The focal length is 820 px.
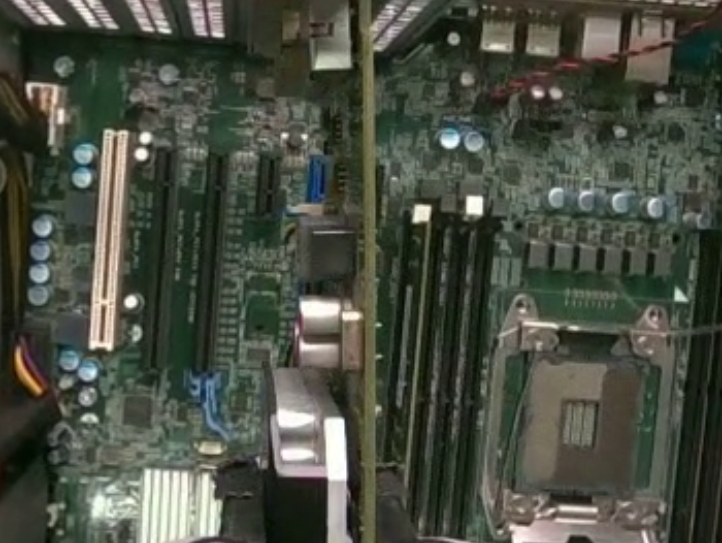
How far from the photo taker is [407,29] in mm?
280

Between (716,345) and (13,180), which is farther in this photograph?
(716,345)

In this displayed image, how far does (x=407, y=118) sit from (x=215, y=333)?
0.381 ft

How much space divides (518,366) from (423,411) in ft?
0.142

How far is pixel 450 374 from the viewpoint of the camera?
1.118 feet

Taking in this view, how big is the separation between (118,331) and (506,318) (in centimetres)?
15.8

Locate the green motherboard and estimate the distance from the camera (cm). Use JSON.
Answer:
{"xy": [263, 259], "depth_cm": 32.7}

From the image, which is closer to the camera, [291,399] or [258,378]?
[291,399]

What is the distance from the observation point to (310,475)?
121 millimetres

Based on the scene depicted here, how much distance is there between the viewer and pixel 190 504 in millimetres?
325

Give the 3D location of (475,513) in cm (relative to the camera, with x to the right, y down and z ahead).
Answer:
(4.6, 10.0, 34.6)

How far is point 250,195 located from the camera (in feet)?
1.064

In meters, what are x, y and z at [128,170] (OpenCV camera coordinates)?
(-0.091, -0.040, 0.309)

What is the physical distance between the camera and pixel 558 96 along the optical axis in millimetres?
329

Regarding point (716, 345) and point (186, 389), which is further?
point (716, 345)

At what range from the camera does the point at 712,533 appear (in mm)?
363

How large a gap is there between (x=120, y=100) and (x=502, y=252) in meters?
0.167

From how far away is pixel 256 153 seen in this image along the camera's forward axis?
12.76 inches
